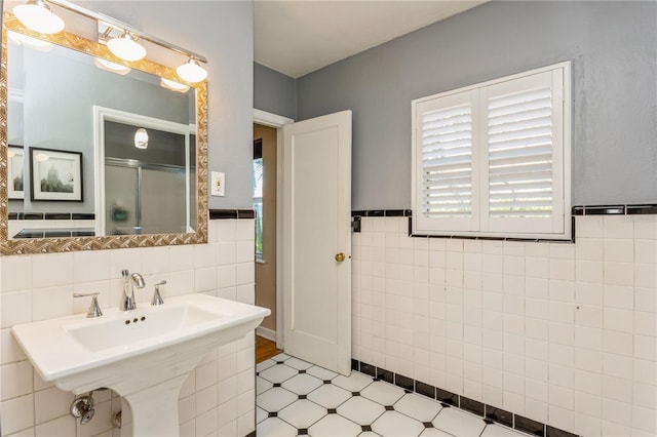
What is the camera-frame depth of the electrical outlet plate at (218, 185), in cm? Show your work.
Opposite edges: (217, 171), (217, 196)
Real size across the view ~ 13.1 cm
Apparent size = 196 - 171 = 25 px
Focal length ~ 330 px
Depth = focal length * real size / apparent size = 330 * 13.1 / 25 = 172.9 cm
